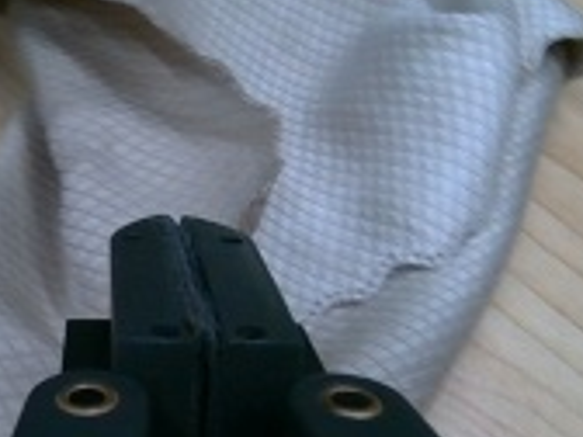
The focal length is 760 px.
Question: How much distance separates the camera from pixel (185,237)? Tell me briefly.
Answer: Roughly 9.1 cm from the viewpoint.

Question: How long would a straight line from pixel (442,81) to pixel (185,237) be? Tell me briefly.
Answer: Around 9.0 cm.

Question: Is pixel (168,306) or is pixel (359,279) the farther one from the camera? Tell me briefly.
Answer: It's pixel (359,279).

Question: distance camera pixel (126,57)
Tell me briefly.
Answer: Estimated at 17.3 cm.

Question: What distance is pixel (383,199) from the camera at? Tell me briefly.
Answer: I'd estimate 16.4 cm.

